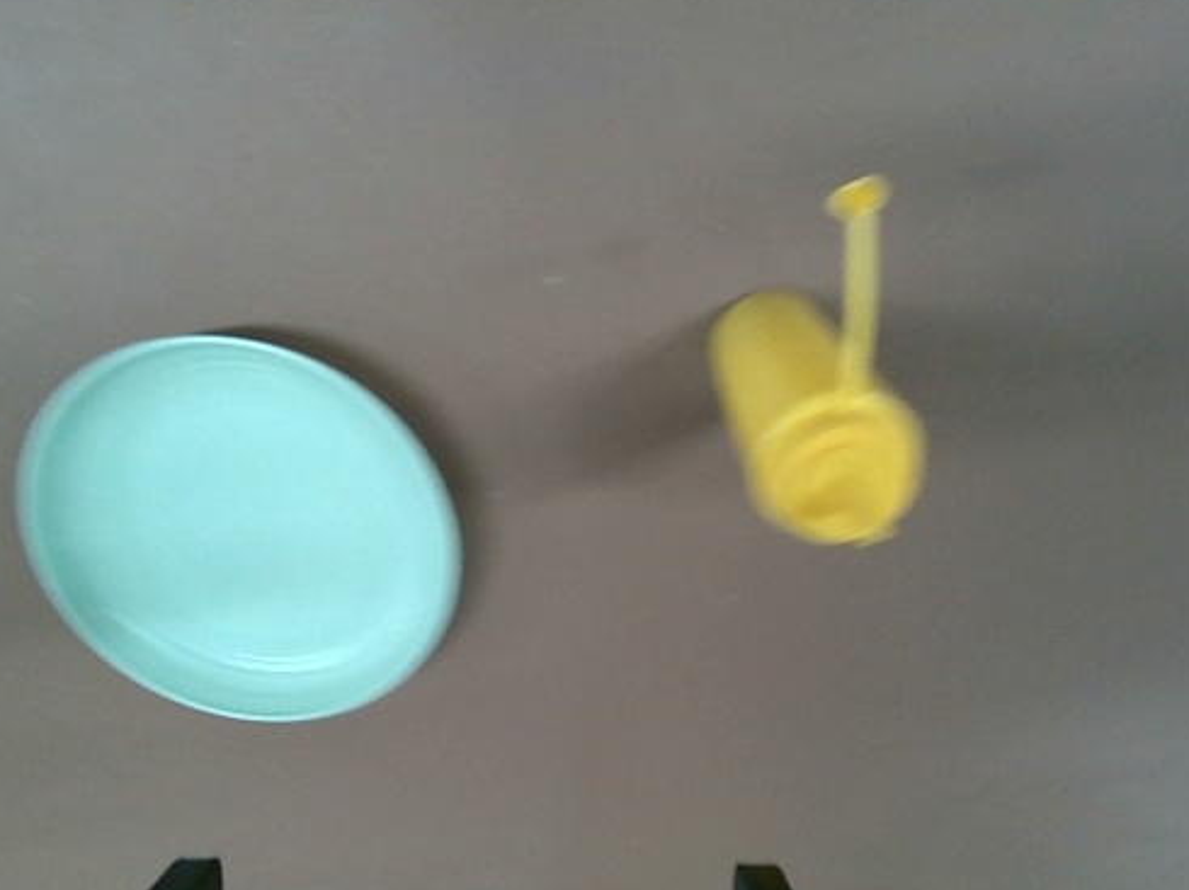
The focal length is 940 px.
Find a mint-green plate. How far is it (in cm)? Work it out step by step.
Position in the image: (239, 527)
Opposite edges: (33, 424), (443, 629)
Size in the image = √((443 - 33)² + (629 - 424)²) = 458 px
Physical size ≈ 20.2 cm
Distance from the camera = focal length × physical size / size in the image = 940 × 20.2 / 458 = 41.5 cm
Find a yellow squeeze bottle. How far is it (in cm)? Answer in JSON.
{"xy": [831, 447], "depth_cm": 26.9}
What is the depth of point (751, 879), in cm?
14.3
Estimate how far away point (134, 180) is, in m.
0.383
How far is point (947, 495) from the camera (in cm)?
42.7
